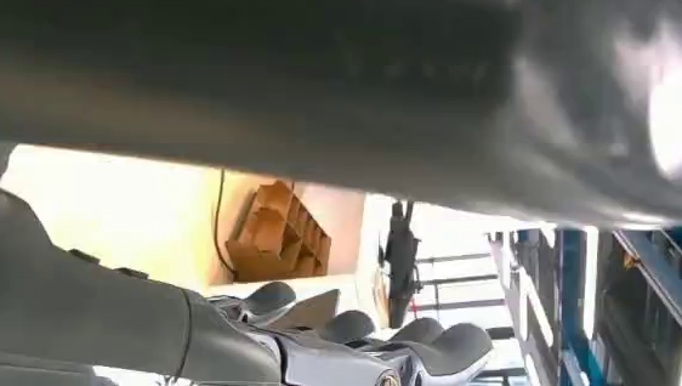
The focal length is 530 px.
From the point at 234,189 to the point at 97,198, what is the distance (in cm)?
43.3

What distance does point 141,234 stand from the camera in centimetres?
64.0

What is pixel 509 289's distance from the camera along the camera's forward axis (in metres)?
4.68

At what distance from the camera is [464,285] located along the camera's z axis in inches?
186.02

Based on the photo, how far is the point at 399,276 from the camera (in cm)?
97.2

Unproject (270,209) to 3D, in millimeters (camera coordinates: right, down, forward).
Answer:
(-135, 31, 1015)

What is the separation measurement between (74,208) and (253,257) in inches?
17.60

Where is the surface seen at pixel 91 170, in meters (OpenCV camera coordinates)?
(-0.254, -0.023, 0.542)

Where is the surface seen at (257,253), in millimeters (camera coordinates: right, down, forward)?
(-145, 106, 930)

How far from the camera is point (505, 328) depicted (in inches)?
182.95

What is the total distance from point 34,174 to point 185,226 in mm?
321

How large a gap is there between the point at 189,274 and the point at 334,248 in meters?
0.41

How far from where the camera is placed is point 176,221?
2.422 feet

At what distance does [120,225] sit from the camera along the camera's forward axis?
595mm

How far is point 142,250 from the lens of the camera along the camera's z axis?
640mm

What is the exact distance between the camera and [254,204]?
1.04 meters
